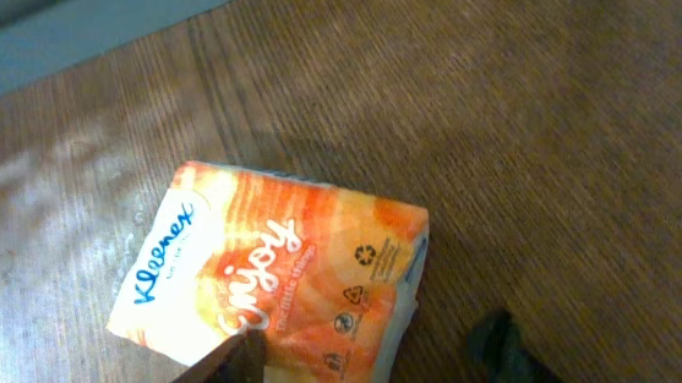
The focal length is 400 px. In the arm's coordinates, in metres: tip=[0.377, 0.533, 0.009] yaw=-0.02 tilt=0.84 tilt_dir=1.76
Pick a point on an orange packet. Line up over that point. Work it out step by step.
Orange packet: pixel (279, 256)
Going straight down, the gripper lands at: (364, 360)
Gap right in the image ≈ -0.017 m
Gap up in the image ≈ 0.023 m
Image right, in the arm's axes = (cos(yaw), sin(yaw)) = (cos(-0.02), sin(-0.02)) = (1.000, -0.020)
Image up, in the arm's axes = (-sin(yaw), cos(yaw)) = (0.020, 1.000)
Move = gap right * image right + gap up * image up = -0.017 * (1.000, -0.020) + 0.023 * (0.020, 1.000) = (-0.017, 0.023) m
Target = tip + move = (0.377, 0.533) + (-0.017, 0.023) = (0.360, 0.556) m
Length of the move = sqrt((-0.017)^2 + 0.023^2) = 0.029 m
Lined up already (within 0.02 m)? 0.029 >= 0.02, so no
